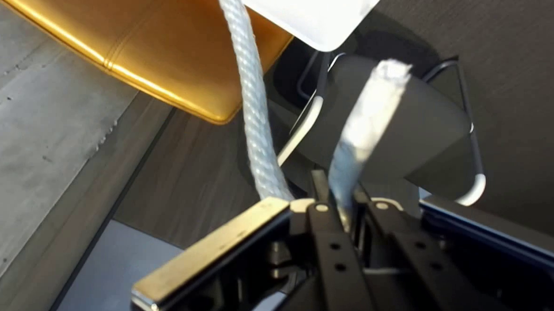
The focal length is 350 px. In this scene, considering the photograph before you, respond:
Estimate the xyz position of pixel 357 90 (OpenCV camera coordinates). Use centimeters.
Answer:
(24.6, -19.9, 106.6)

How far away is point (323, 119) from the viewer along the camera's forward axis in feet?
3.911

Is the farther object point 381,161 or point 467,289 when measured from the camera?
point 381,161

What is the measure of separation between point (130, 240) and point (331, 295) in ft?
3.870

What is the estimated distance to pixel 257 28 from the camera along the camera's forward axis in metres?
0.573

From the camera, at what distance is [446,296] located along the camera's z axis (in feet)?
0.272

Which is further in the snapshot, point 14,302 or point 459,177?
point 459,177

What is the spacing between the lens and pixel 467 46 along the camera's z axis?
138.1 cm

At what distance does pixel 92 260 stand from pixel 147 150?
43.4 cm

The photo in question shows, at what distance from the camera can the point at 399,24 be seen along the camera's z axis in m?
1.378

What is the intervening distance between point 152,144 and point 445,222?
132.6 centimetres

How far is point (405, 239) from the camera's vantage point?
107 mm

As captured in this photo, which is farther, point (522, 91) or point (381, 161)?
point (522, 91)

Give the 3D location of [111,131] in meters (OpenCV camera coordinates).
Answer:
(-0.249, -0.037, 0.519)

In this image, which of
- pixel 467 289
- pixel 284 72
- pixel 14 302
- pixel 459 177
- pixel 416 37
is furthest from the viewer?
pixel 284 72

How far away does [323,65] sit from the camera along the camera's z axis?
1026mm

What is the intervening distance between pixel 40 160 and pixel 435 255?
498 millimetres

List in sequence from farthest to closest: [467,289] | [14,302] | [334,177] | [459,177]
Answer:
[459,177] → [14,302] → [334,177] → [467,289]

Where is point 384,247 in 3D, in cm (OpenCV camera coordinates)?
(3.6, 3.0, 11.5)

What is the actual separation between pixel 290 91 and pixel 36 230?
1.449 meters

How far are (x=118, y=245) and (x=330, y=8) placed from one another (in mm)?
993

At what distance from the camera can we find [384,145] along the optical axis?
4.026 ft

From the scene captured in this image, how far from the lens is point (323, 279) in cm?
8.8
